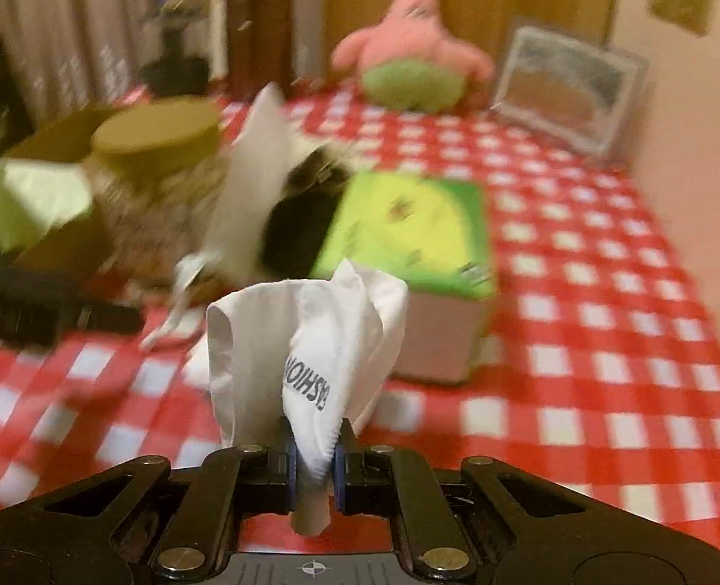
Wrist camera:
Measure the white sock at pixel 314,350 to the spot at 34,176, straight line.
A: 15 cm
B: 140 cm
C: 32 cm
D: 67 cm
C
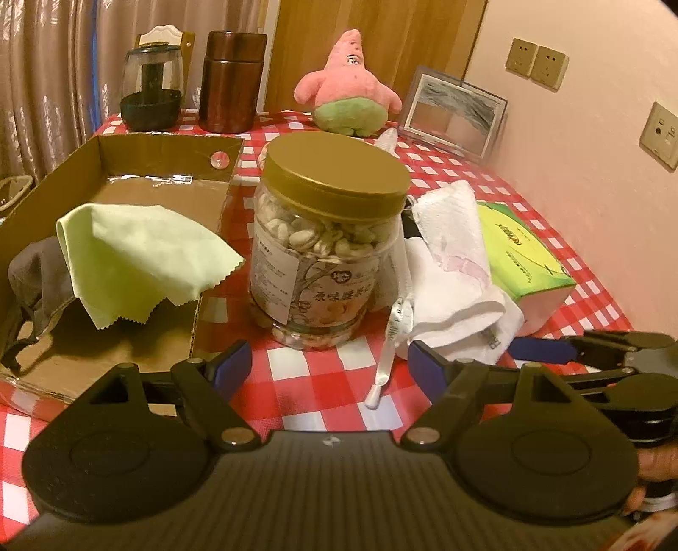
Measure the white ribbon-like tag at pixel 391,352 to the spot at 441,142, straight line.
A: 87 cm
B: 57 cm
B
